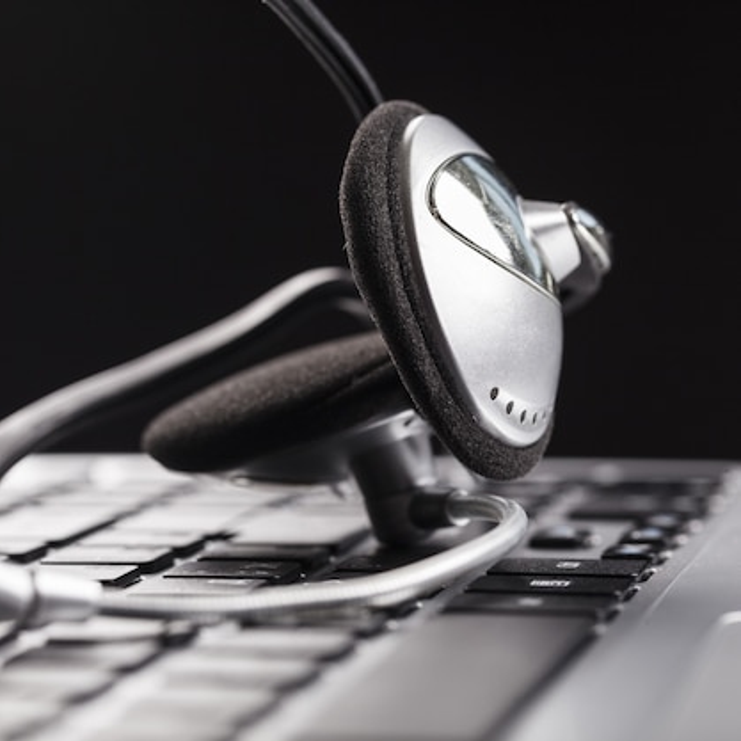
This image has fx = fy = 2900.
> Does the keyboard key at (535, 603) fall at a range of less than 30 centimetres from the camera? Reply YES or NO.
NO
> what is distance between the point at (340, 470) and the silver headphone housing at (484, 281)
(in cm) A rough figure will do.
5 centimetres
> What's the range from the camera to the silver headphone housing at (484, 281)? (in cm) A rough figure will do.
42 centimetres.
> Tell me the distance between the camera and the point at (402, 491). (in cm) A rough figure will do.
Looks like 46 centimetres.
